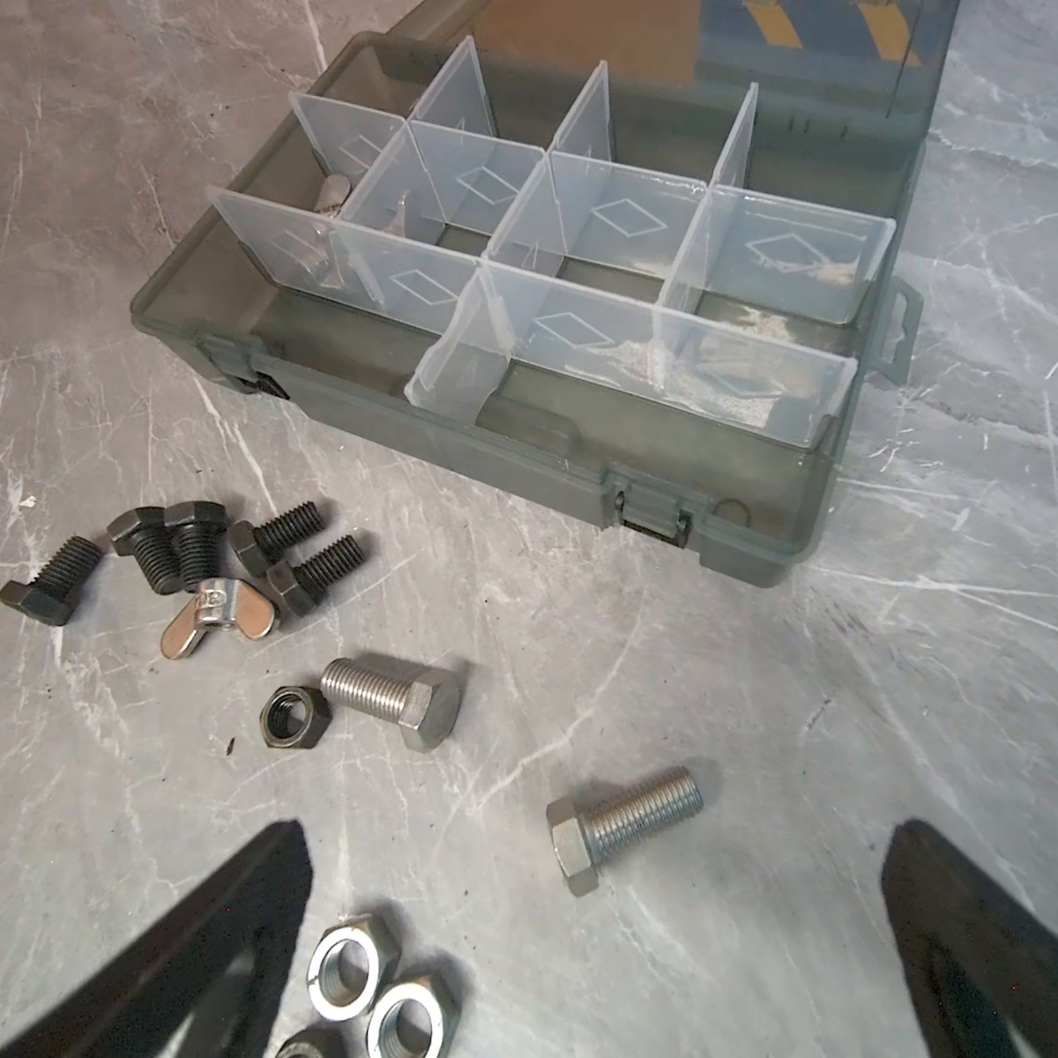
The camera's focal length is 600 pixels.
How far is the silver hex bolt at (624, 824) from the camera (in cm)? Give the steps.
Real size: about 5.0 cm
Edges: (556, 854), (700, 792)
Apparent size = sqrt((700 - 556)^2 + (854 - 792)^2) = 157 px
Distance = focal length * real size / apparent size = 600 * 5.0 / 157 = 19.1 cm
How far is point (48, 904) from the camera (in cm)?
21.3
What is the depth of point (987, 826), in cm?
19.5
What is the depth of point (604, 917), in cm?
19.5
